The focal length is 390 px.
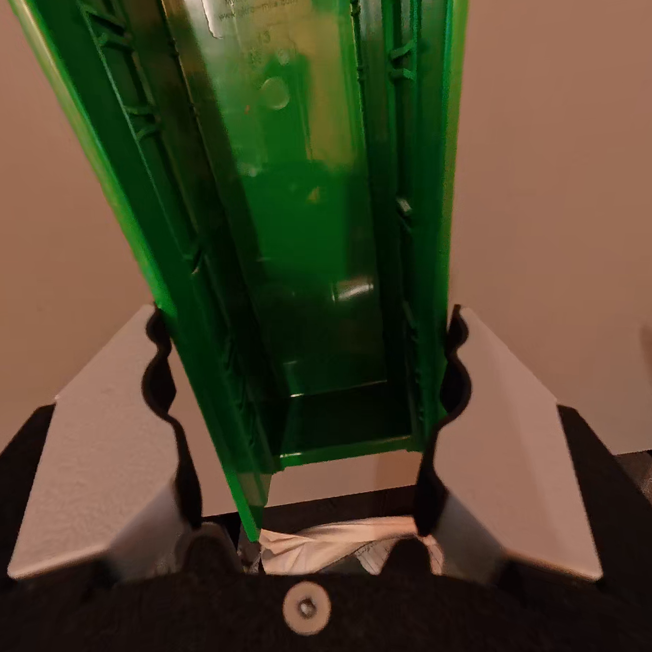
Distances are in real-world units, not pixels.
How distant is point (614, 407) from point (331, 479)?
0.917 ft

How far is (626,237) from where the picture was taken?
0.292 metres

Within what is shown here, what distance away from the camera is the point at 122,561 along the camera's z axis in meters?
0.058

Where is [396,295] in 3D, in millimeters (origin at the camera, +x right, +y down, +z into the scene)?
(33, -14, 187)

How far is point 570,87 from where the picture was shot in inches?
9.56

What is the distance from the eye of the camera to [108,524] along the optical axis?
2.38 inches

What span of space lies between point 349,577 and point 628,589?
0.132 feet

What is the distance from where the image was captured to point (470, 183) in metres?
0.266

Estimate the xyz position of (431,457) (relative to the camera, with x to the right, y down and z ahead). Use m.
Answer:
(0.020, 0.025, 0.074)

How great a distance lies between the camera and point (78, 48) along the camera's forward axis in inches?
4.04

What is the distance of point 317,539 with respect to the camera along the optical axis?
0.492 metres

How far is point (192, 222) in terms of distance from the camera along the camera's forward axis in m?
0.154

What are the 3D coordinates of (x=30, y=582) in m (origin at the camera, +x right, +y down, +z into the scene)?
(-0.043, 0.037, 0.053)

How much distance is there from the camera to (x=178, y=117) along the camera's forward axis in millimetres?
157
